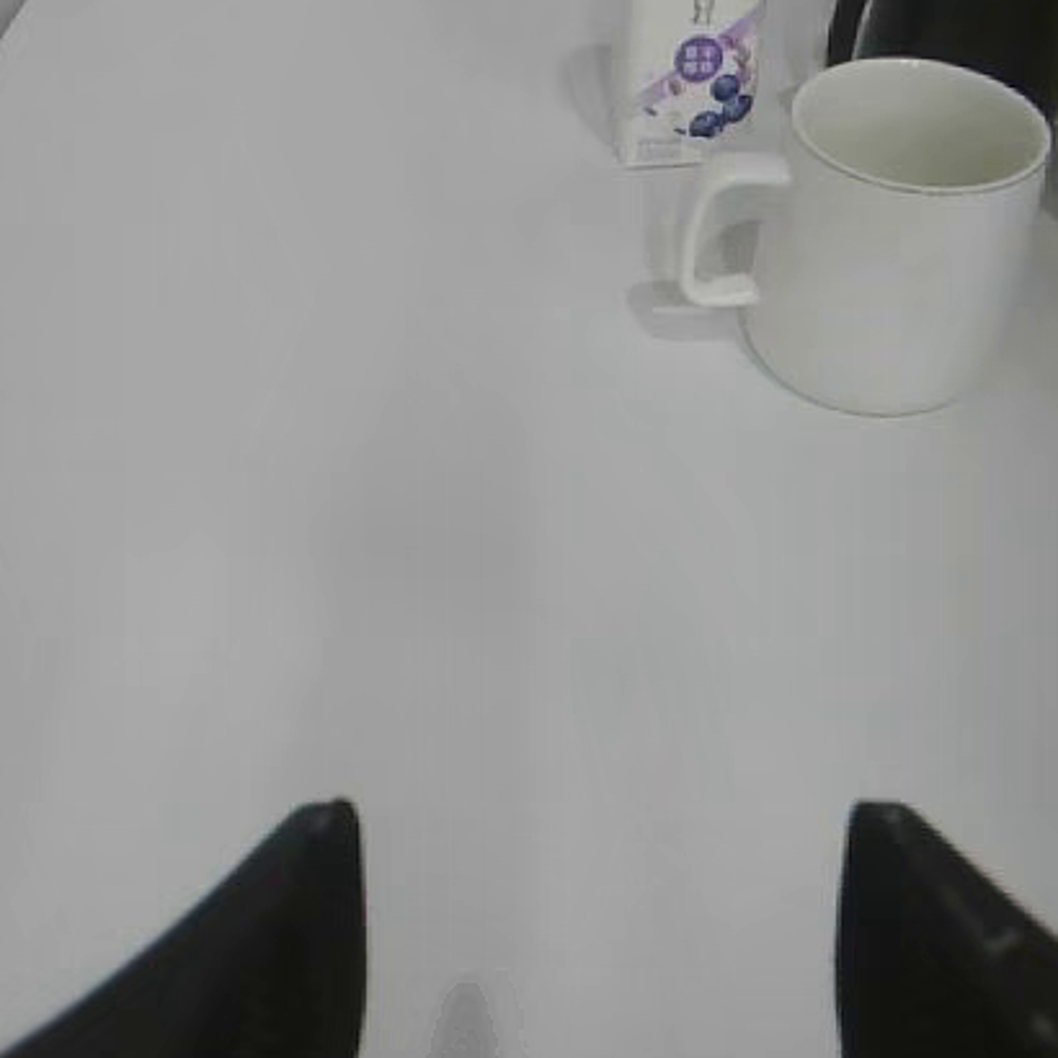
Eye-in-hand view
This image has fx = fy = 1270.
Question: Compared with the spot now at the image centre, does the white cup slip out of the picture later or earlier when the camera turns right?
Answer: later

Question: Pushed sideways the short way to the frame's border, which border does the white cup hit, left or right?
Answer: right

